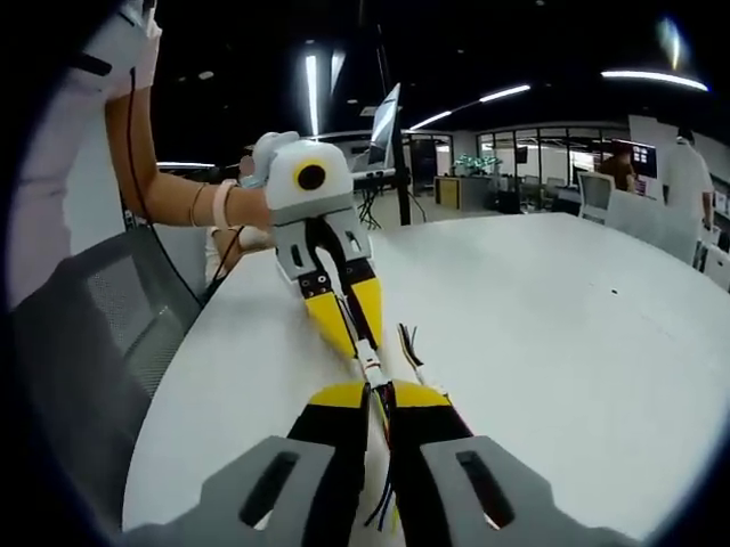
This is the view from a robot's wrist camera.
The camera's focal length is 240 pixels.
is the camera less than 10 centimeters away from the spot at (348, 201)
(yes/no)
no

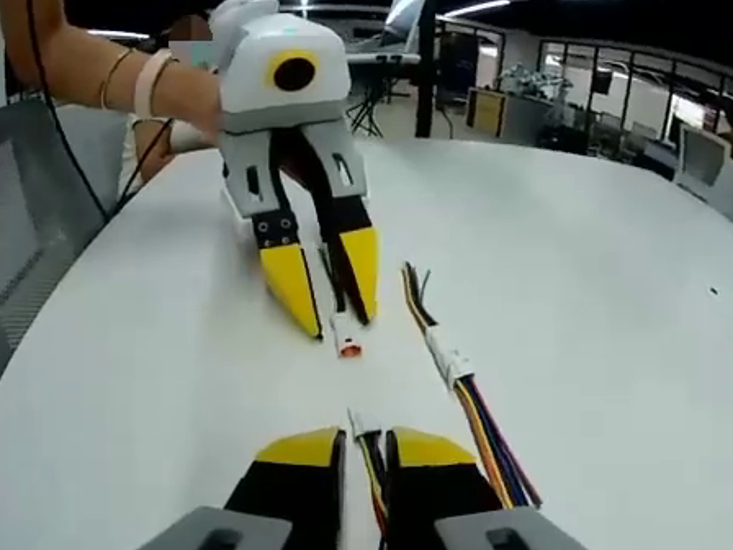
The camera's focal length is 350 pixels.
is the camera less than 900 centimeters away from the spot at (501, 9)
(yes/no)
yes

